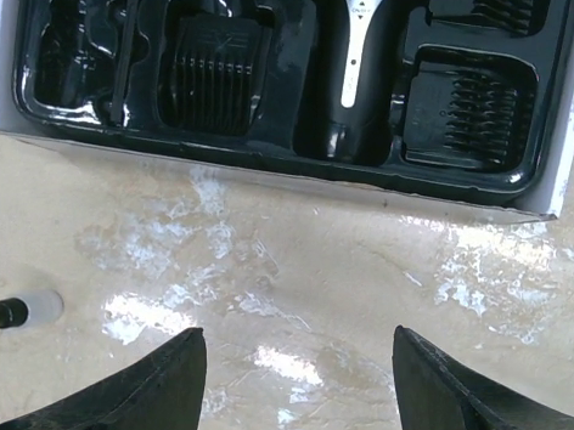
<question>Where should a text box go to avoid covering the black tray @ (472, 67), right or left? Return JSON.</question>
<answer>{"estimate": "left"}</answer>
<question>Would you be wrong to say the small bottle @ (40, 306) is in neither the centre nor the right of the picture? Return JSON.</question>
<answer>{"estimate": "no"}</answer>
